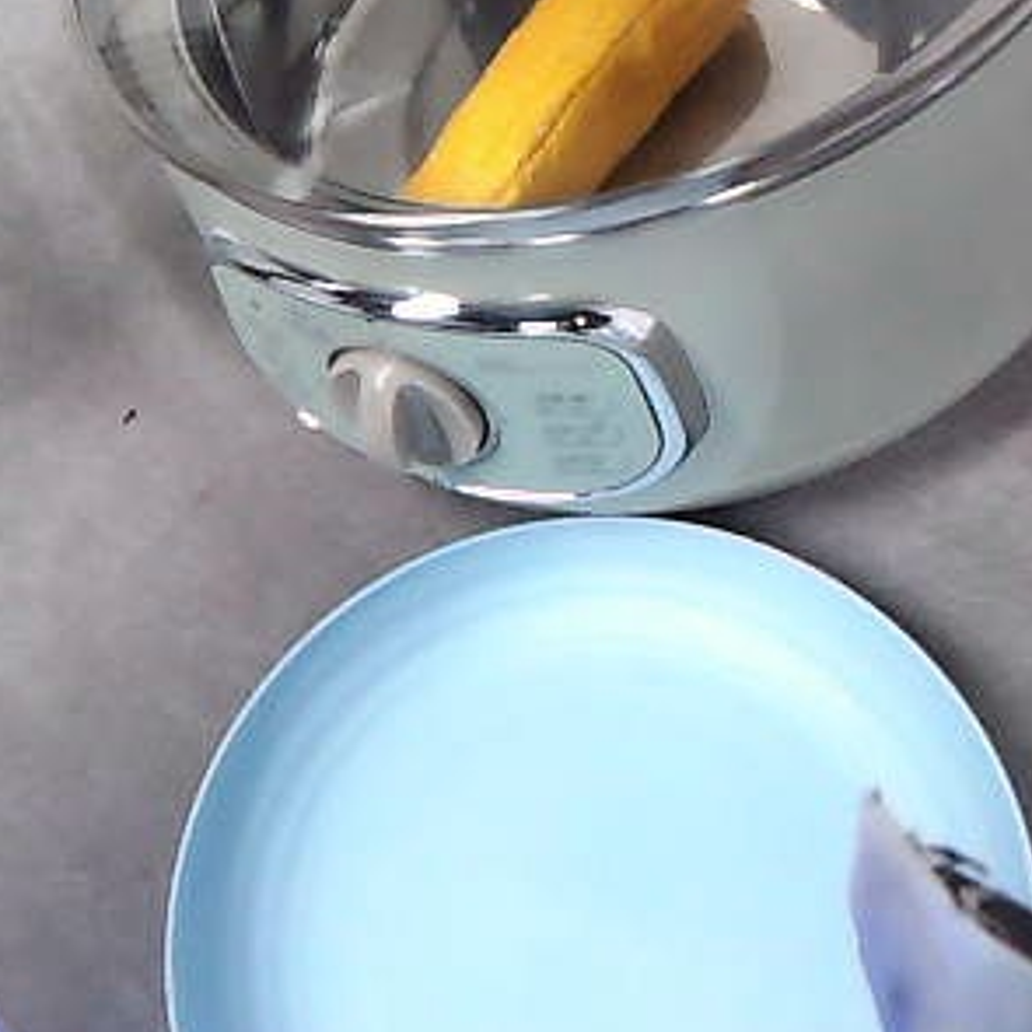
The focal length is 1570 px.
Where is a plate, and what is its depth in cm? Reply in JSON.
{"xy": [592, 928], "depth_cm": 37.5}
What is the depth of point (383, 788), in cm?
40.8
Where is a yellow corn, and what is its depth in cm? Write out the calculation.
Pixel: (589, 50)
Endpoints: (530, 10), (657, 121)
Size in pixels = √((657 - 530)² + (121 - 10)²) = 169 px
Actual size ≈ 4.3 cm
Depth = focal length · actual size / size in pixels = 1570 · 4.3 / 169 = 39.9 cm
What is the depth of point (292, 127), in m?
0.432
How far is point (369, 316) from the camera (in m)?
0.340
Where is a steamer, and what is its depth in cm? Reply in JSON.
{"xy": [872, 330], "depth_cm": 33.8}
